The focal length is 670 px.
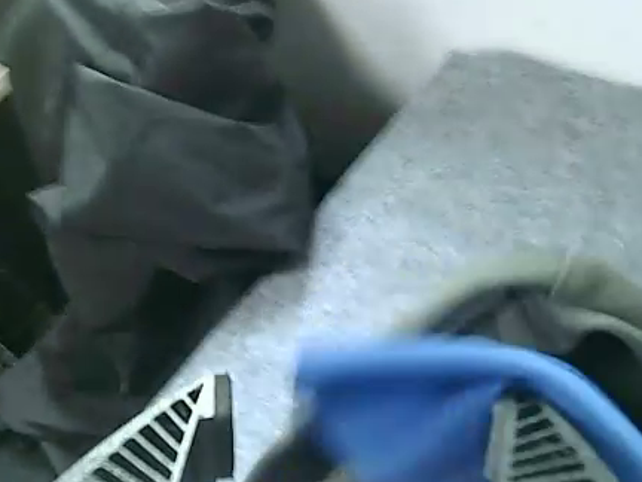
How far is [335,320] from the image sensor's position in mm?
452

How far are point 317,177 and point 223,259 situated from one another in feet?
0.487

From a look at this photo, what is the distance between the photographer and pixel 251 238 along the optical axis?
464 millimetres

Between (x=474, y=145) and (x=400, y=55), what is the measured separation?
0.142 metres

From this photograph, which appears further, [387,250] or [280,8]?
[280,8]

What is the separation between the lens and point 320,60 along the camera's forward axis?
2.240ft

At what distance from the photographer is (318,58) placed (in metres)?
0.682

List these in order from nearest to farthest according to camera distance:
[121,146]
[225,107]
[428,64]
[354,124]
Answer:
1. [121,146]
2. [225,107]
3. [428,64]
4. [354,124]

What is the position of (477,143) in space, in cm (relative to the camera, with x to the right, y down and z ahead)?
(11.5, -7.1, 51.2)

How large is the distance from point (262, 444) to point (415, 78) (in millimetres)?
366

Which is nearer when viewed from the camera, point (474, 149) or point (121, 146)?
point (121, 146)

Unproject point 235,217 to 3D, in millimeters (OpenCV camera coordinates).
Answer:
(-58, -16, 455)

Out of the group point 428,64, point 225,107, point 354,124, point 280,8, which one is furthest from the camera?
point 354,124

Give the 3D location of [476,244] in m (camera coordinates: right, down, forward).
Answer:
(0.103, 0.003, 0.456)

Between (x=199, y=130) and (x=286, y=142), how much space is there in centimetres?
7.2

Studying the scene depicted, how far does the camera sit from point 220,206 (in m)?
0.454

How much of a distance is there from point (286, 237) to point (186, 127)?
0.334ft

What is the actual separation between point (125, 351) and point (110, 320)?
0.124ft

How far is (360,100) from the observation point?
0.694 m

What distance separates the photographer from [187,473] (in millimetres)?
105

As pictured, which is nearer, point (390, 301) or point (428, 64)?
point (390, 301)

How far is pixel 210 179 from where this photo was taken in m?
0.451

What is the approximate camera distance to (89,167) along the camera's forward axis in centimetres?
45.5
